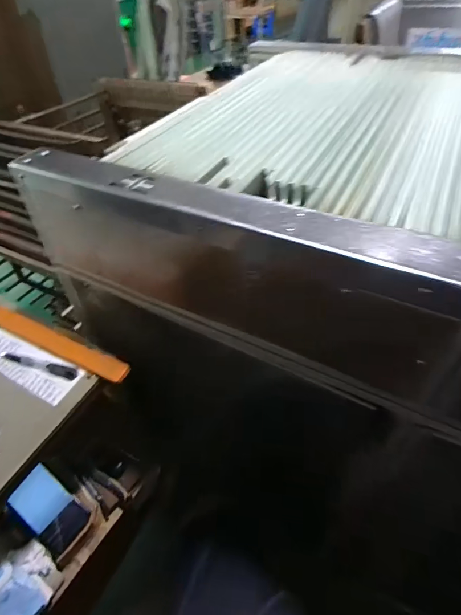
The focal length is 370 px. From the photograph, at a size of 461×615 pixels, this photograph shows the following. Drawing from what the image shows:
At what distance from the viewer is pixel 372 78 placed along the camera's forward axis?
722 millimetres

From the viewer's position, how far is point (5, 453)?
1.552 feet

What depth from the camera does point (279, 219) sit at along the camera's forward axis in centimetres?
37.6

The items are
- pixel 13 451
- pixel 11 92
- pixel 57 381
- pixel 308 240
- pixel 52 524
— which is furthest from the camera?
pixel 11 92

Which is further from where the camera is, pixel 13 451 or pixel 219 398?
pixel 219 398

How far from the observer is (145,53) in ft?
3.951

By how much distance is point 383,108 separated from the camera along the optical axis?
0.602 m

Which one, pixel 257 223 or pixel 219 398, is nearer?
pixel 257 223

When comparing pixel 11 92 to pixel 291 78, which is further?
pixel 11 92

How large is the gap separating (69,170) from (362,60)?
711 mm

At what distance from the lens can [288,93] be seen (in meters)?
0.675

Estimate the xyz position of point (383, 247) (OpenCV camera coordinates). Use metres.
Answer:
(0.135, -0.055, 0.334)

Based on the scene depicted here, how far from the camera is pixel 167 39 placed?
118.1cm

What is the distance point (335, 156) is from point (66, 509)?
676 mm

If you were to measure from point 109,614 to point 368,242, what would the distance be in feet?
3.084

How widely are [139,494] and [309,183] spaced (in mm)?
674

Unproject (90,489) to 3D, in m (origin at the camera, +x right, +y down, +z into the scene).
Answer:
(-0.242, 0.311, 0.637)

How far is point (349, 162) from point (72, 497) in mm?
673

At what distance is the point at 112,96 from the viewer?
3.681 ft

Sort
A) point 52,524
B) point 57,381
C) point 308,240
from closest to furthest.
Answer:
point 308,240 < point 57,381 < point 52,524

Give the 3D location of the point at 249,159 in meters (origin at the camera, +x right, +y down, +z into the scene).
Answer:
(0.025, -0.200, 0.486)

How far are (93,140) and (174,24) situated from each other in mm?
736

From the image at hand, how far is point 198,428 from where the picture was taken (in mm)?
890
